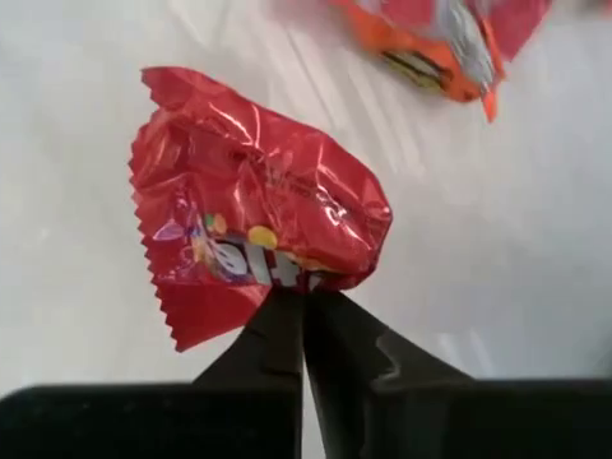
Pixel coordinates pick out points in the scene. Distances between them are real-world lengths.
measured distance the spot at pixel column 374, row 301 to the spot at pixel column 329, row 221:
13 cm.
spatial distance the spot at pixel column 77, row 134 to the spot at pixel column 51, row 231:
4 cm.
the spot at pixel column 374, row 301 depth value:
21 cm.
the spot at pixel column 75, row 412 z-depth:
3 cm.
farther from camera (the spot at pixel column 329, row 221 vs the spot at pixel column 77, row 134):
The spot at pixel column 77, row 134.
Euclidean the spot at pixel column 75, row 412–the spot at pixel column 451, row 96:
17 cm.
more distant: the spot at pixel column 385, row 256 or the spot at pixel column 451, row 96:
The spot at pixel column 385, row 256.
